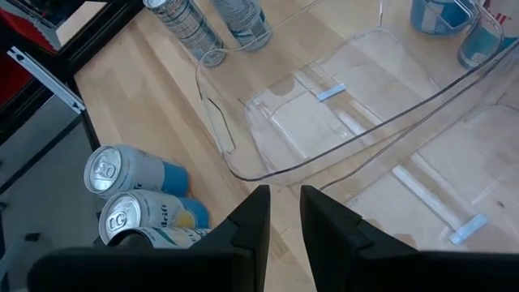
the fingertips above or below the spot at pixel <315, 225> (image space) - above
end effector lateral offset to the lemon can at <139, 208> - left 12.9 cm
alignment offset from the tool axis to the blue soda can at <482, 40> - right 20.7 cm; up 6.4 cm
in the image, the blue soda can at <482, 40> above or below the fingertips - above
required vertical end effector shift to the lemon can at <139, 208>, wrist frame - down 8.9 cm
